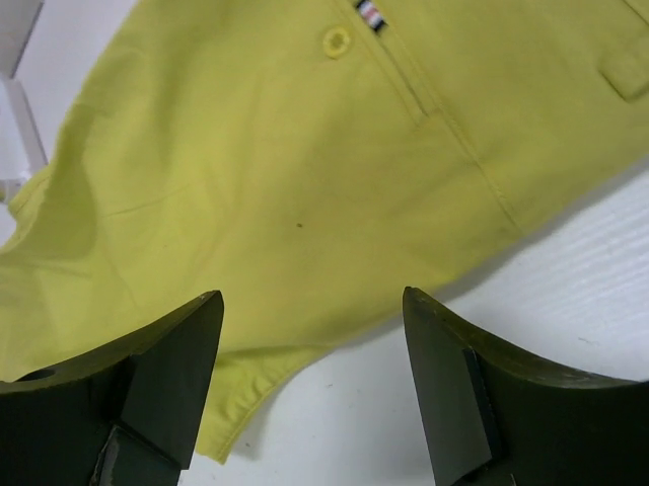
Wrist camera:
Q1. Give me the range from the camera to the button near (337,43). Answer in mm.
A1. 203

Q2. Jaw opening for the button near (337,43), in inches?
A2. 0.6

